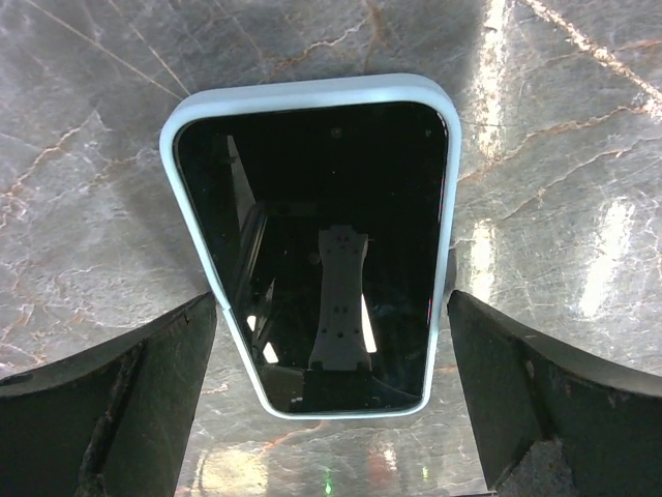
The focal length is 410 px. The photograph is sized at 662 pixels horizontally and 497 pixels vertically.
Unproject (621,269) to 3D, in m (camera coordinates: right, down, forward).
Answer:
(0.104, 0.007, 0.147)

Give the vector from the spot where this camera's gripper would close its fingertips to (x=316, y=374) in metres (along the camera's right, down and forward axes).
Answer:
(-0.007, 0.033, 0.020)

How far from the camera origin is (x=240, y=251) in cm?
12.5

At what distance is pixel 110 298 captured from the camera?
0.498ft

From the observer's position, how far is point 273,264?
0.426ft

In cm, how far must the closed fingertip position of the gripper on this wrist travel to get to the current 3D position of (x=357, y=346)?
2.3

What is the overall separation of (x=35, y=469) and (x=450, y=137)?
0.340 ft

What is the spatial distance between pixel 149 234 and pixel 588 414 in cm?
12.6

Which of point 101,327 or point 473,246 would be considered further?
point 101,327

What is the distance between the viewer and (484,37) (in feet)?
0.311

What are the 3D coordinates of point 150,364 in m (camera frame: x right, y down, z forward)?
(-0.045, 0.028, 0.097)

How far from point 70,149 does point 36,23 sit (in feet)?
0.104

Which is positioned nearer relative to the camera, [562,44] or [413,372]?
[562,44]

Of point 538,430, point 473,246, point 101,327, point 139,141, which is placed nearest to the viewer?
point 538,430

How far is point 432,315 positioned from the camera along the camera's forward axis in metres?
0.145

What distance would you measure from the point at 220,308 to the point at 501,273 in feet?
0.333

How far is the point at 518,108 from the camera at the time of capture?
10.6 cm

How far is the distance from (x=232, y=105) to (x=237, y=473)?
0.254 meters

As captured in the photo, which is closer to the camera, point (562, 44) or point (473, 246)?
point (562, 44)

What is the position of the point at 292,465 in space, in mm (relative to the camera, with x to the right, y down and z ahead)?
(-29, 139, 259)

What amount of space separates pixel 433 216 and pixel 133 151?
3.43 inches

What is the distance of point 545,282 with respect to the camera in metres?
0.151

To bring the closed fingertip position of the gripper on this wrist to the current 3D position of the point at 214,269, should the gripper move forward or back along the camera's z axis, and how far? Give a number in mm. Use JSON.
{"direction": "back", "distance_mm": 20}

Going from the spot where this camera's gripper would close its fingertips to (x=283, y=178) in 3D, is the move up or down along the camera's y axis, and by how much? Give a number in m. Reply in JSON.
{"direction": "up", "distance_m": 0.038}

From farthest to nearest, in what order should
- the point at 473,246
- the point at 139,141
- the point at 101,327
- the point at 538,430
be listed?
the point at 101,327
the point at 473,246
the point at 139,141
the point at 538,430

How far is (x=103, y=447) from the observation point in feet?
0.255

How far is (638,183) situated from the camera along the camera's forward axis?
12.3 centimetres
